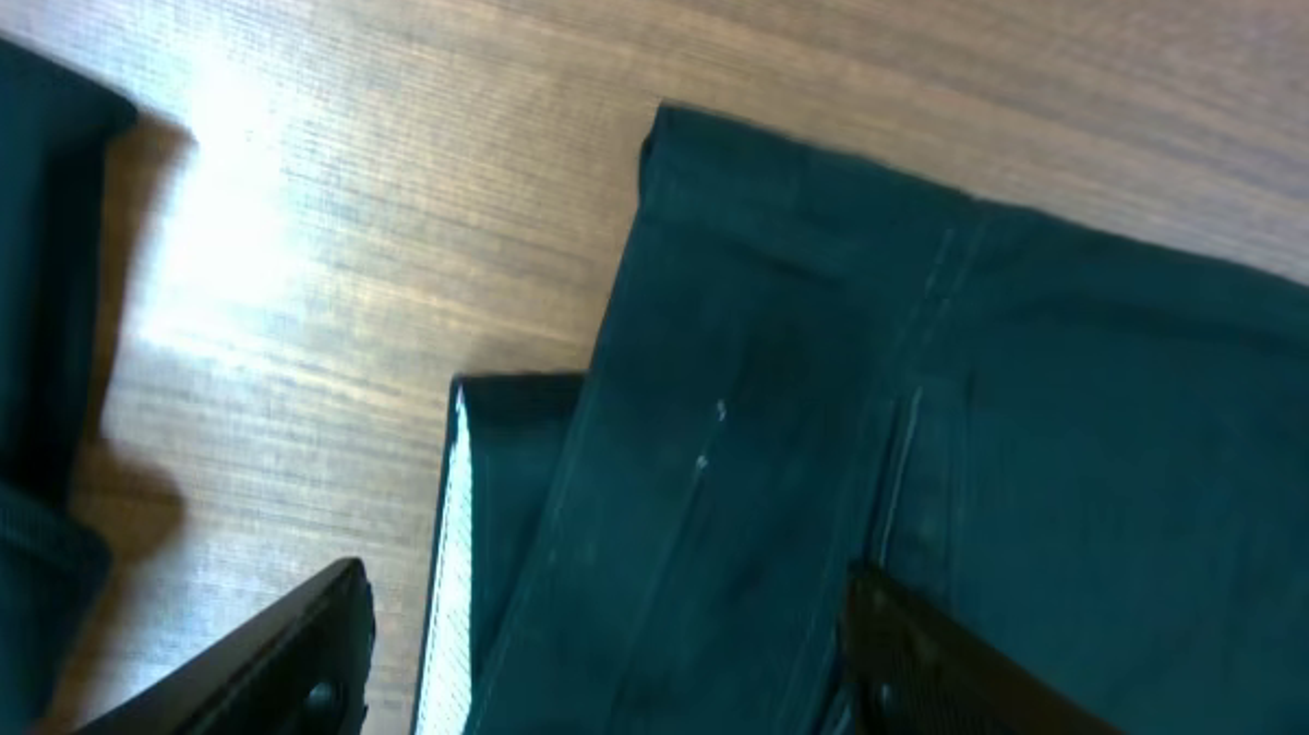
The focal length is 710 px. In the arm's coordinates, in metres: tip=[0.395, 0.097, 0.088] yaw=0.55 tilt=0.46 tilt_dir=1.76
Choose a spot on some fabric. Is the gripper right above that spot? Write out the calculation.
Fabric: at (956, 389)
Where the gripper would land: (546, 464)
Offset right in the picture ≈ 0.126 m
Offset up in the picture ≈ 0.019 m
Picture right, in the arm's axes = (cos(yaw), sin(yaw)) = (cos(0.55), sin(0.55)) = (0.853, 0.523)
Picture up, in the arm's axes = (-sin(yaw), cos(yaw)) = (-0.523, 0.853)
Move = offset right × picture right + offset up × picture up = 0.126 × (0.853, 0.523) + 0.019 × (-0.523, 0.853) = (0.098, 0.082) m
Goal = tip + move = (0.395, 0.097) + (0.098, 0.082) = (0.493, 0.179) m
Distance to move = √(0.098² + 0.082²) = 0.128 m
Lined up (within 0.02 m)? 0.128 ≥ 0.02, so no
